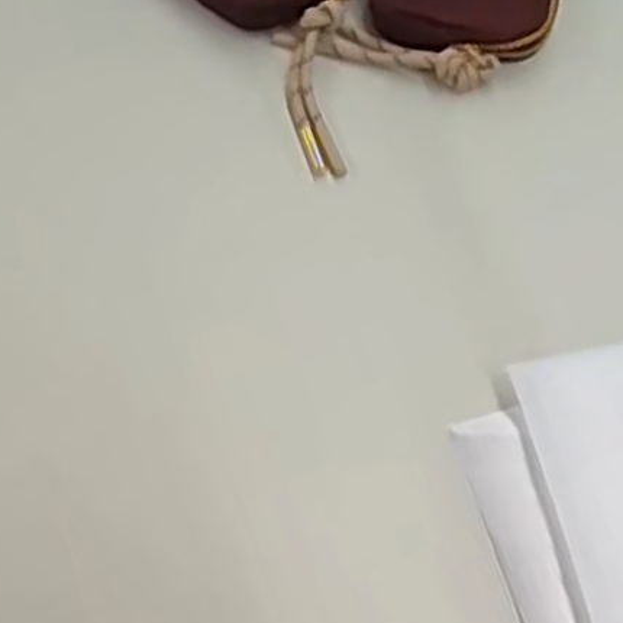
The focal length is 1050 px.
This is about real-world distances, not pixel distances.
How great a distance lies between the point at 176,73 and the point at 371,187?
11.7 cm

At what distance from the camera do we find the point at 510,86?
46.7 cm

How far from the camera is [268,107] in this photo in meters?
0.504

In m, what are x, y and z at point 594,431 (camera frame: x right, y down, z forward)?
(0.103, 0.044, 0.379)

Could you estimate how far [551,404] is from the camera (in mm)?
376

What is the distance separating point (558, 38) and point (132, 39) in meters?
0.214

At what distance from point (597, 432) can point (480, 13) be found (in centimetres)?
20.6

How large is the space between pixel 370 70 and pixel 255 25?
6.1cm

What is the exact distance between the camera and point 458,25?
46.2cm

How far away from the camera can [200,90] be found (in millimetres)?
527

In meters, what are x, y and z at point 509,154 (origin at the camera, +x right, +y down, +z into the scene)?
(0.093, -0.074, 0.487)

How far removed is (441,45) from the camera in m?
0.460

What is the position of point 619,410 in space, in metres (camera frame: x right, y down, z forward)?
(0.113, 0.037, 0.379)

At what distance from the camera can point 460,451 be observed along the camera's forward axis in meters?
0.370

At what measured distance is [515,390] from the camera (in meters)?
0.376

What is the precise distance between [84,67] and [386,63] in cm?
16.7

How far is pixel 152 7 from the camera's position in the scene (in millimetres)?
532
